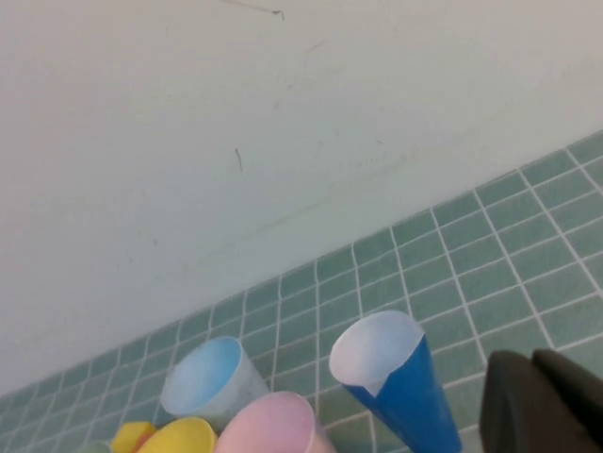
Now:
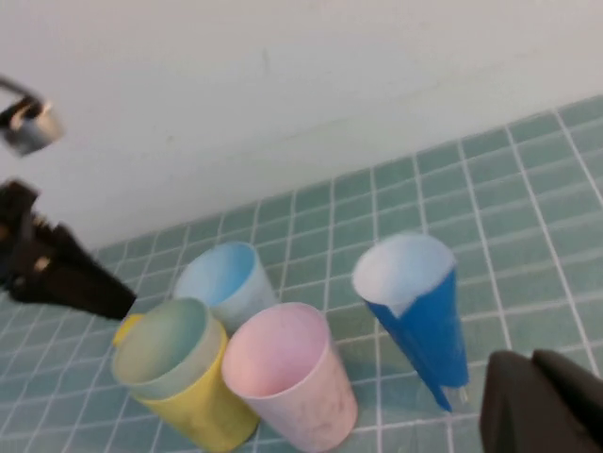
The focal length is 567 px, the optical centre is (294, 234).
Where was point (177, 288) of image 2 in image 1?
[166, 392]
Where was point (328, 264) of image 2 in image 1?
[317, 345]
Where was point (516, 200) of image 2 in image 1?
[492, 260]
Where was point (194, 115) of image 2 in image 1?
[174, 215]
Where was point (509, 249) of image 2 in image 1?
[490, 311]
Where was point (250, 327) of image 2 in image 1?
[237, 423]
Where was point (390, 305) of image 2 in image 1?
[366, 385]
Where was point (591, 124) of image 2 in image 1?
[553, 178]
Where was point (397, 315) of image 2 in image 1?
[374, 395]
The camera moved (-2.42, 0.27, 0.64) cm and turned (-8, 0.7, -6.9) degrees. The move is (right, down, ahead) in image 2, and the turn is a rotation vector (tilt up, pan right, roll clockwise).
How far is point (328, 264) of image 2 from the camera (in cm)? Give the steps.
In image 1: (317, 345)
Lens distortion: small
Corrected for the turn = (317, 345) rotated by (8, -0.7, 6.9) degrees = (301, 266)
Shift in x = 301 - 328 = -27 px
Pixels from centre = 301 - 294 = 7 px
Depth = (focal length × move right - pixels from centre × move ahead) / shift = (567 × (-2.42) - 7 × 0.64) / (-27) = (-1372.14 - 4.48) / (-27) = -1376.62 / (-27) = 51.0 cm
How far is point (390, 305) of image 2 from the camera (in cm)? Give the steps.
In image 1: (366, 385)
Lens distortion: small
Corrected for the turn = (366, 385) rotated by (8, -0.7, 6.9) degrees = (344, 310)
Shift in x = 344 - 390 = -46 px
Pixels from centre = 344 - 294 = 50 px
Depth = (focal length × move right - pixels from centre × move ahead) / shift = (567 × (-2.42) - 50 × 0.64) / (-46) = (-1372.14 - 32) / (-46) = -1404.14 / (-46) = 30.5 cm
